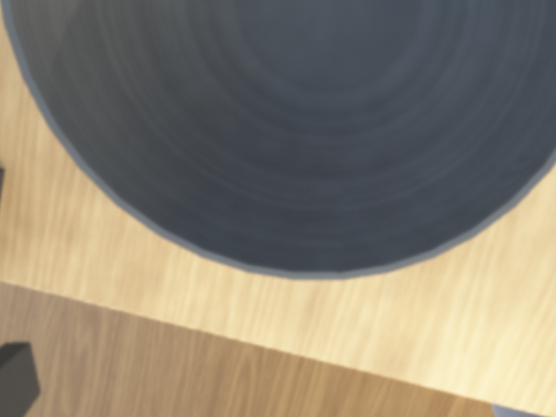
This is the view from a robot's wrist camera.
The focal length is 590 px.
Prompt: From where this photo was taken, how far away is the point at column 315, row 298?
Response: 297 millimeters

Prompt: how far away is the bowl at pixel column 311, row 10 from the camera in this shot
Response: 248 millimeters

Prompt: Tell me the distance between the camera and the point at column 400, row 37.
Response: 246 millimeters

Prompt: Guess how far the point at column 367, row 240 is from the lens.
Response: 219 millimeters

